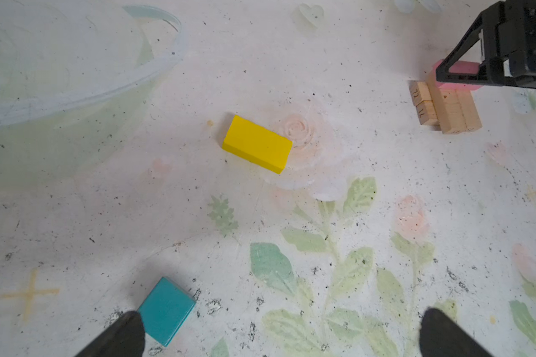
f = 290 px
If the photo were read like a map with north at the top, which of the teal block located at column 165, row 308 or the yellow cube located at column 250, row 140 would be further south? the teal block
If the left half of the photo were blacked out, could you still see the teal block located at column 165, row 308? no
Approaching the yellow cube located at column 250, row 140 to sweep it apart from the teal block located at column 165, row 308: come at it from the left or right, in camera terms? left
